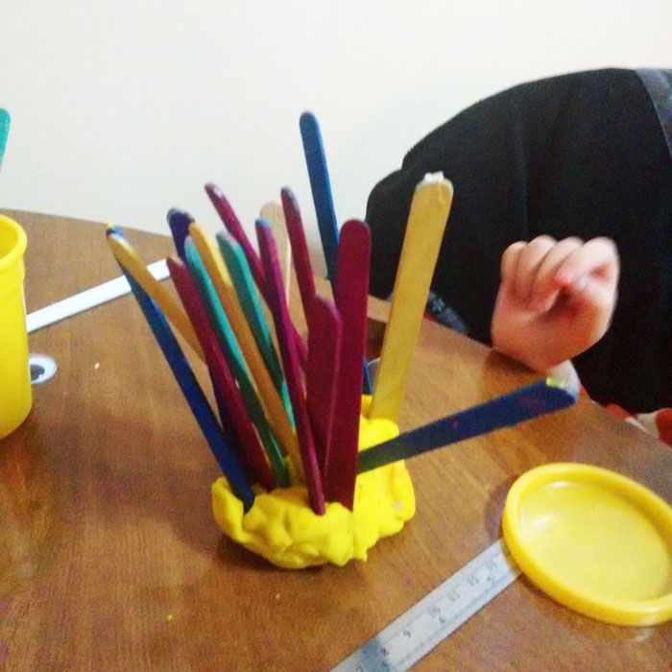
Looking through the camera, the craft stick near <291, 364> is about 0.37 m away.
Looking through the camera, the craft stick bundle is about 0.37 m away.
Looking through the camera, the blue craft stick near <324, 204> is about 0.42 m away.
